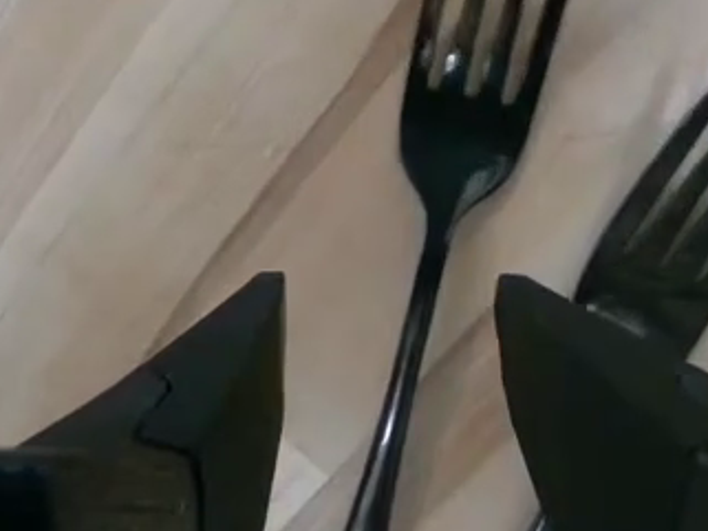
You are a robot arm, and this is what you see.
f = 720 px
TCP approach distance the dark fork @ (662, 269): 0.023 metres
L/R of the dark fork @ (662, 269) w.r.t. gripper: right
